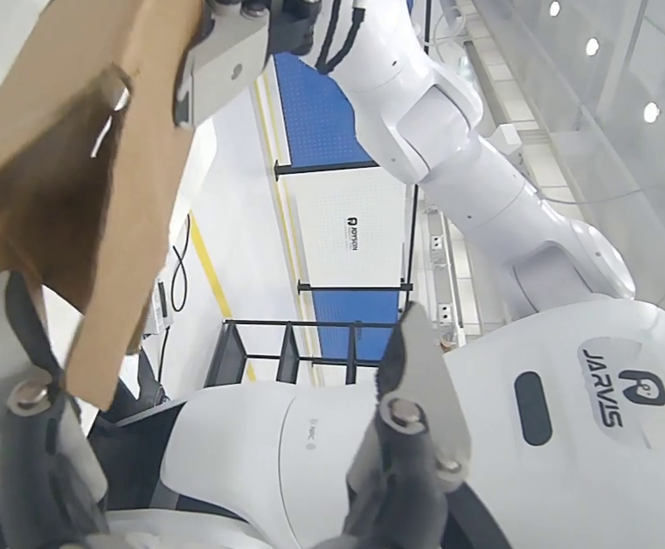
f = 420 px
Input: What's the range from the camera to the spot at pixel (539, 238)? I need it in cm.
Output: 54.2 cm from the camera.
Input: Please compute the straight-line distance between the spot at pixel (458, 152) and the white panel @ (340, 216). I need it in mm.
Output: Approximately 3414 mm.
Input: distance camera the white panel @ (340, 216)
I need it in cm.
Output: 387.1 cm or so.
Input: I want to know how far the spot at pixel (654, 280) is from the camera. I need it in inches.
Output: 165.7 in or so.
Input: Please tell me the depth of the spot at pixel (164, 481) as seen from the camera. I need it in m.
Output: Roughly 0.531 m.
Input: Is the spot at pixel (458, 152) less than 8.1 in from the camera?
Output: No.
